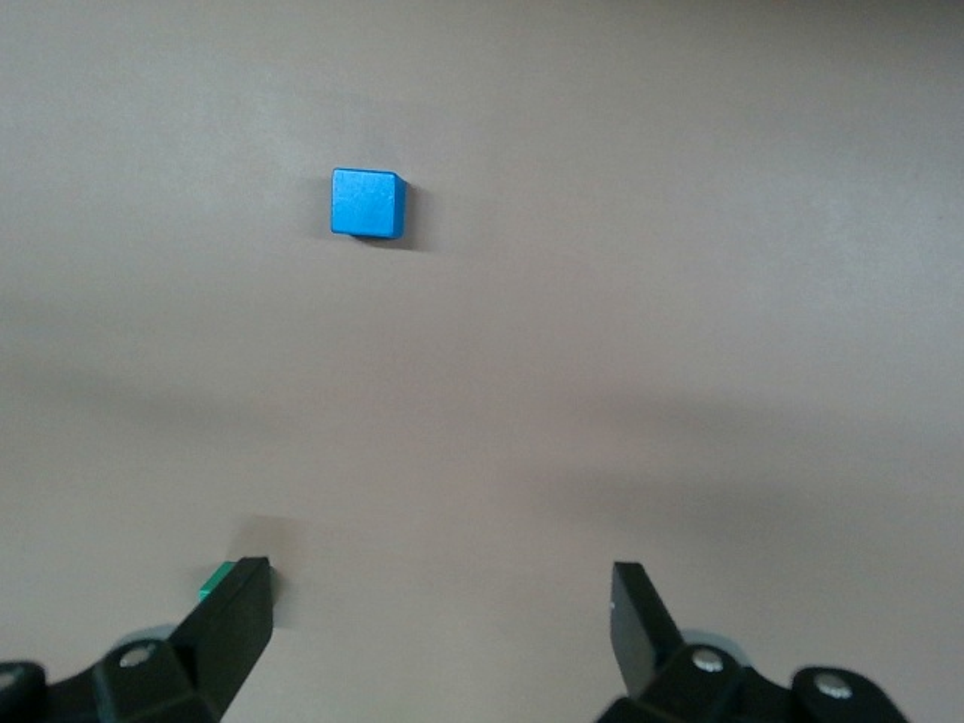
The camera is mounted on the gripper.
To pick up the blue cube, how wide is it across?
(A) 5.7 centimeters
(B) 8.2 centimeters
A
